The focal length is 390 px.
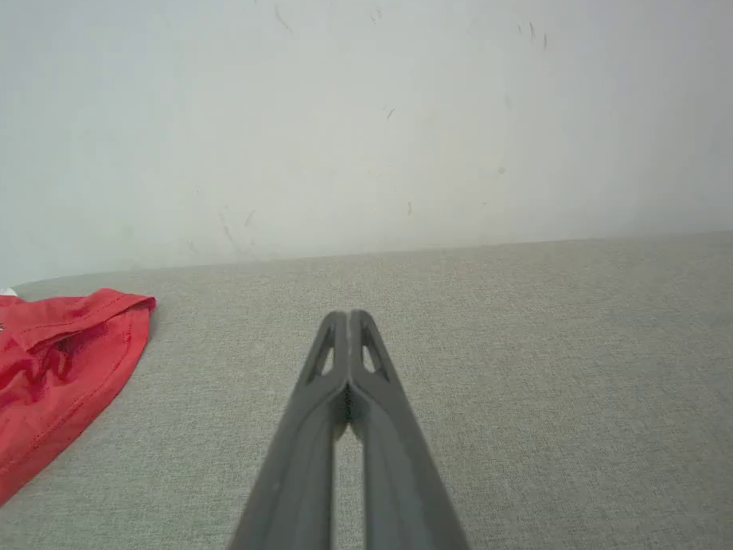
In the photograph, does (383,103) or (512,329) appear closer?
(512,329)

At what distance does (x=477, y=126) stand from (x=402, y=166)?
10.8cm

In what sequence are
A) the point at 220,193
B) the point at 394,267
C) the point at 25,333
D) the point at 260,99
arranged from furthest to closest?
1. the point at 220,193
2. the point at 260,99
3. the point at 394,267
4. the point at 25,333

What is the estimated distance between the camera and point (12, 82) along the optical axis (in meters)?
0.44

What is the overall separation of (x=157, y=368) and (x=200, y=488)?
0.11 metres

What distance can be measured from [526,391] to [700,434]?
99 millimetres

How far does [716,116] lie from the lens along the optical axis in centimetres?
51.0

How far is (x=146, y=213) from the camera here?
1.791 feet

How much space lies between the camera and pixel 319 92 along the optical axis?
46.9 centimetres

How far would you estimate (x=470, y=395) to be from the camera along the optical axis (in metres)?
0.26

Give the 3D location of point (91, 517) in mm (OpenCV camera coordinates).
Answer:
(-147, 130, 207)

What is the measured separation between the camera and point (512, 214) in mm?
580

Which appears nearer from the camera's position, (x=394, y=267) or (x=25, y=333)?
(x=25, y=333)

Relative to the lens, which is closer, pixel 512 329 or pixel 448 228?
pixel 512 329

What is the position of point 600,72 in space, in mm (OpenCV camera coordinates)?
(286, -247, 472)

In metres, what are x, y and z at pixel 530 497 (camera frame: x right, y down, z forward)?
(0.085, 0.116, 0.207)

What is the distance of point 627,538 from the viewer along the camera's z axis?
0.19m

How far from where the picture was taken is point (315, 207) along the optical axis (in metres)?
0.56

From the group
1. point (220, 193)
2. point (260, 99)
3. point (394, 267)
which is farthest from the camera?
point (220, 193)

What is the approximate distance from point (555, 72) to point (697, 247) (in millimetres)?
260

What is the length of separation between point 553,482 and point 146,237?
57.5cm

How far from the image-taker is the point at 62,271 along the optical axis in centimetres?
59.1

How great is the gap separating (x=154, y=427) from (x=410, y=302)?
8.43 inches
